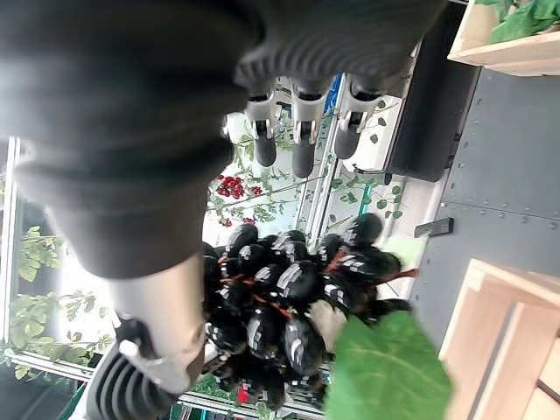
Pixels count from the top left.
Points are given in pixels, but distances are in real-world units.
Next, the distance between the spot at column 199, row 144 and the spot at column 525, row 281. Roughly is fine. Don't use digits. thirty-four centimetres
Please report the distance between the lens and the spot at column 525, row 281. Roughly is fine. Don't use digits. twenty-seven centimetres
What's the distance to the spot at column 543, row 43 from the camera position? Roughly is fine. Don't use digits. thirty-one centimetres
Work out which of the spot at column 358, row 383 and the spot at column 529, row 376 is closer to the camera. the spot at column 358, row 383
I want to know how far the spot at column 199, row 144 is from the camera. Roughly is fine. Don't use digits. six centimetres
